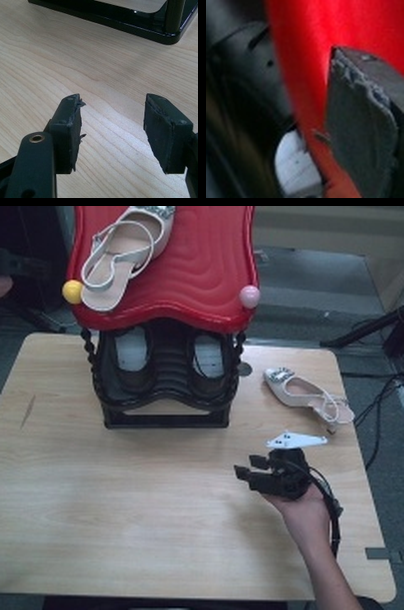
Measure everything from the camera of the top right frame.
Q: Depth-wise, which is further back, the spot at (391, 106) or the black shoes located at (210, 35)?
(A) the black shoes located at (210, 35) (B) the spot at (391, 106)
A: (A) the black shoes located at (210, 35)
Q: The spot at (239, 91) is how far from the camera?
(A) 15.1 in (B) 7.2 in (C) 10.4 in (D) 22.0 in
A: (C) 10.4 in
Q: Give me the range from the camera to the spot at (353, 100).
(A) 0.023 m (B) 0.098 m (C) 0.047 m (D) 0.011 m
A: (B) 0.098 m
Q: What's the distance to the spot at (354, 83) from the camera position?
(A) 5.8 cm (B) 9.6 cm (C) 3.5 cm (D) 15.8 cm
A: (B) 9.6 cm
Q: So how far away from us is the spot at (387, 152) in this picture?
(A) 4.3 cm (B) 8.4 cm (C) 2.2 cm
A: (B) 8.4 cm
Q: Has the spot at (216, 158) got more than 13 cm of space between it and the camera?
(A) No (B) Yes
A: (B) Yes
